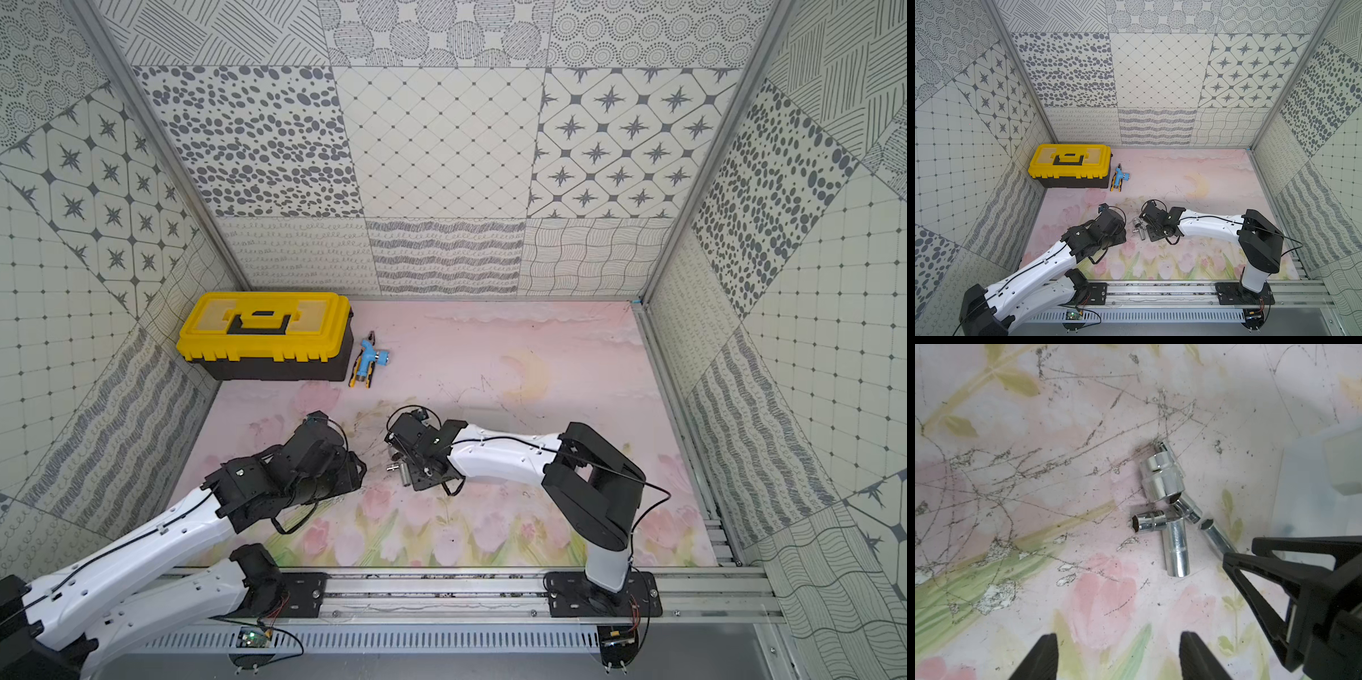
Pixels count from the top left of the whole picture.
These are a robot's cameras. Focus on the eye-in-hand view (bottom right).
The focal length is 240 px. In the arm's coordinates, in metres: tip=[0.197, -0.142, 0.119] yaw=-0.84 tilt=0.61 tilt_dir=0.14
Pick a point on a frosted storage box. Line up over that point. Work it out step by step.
Frosted storage box: pixel (1303, 501)
Spot straight below the gripper: (1070, 582)
Error right in the picture ≈ 0.268 m
Error up in the picture ≈ 0.065 m
Picture right, in the arm's axes = (cos(yaw), sin(yaw)) = (cos(-0.84), sin(-0.84)) = (0.667, -0.745)
Picture up, in the arm's axes = (-sin(yaw), cos(yaw)) = (0.745, 0.667)
Move = error right × picture right + error up × picture up = 0.268 × (0.667, -0.745) + 0.065 × (0.745, 0.667) = (0.227, -0.156) m
Target = tip + move = (0.197, -0.142) + (0.227, -0.156) = (0.424, -0.298) m
Distance to move = √(0.227² + (-0.156)²) = 0.275 m
Lined up before moving (within 0.02 m)? 0.275 ≥ 0.02, so no
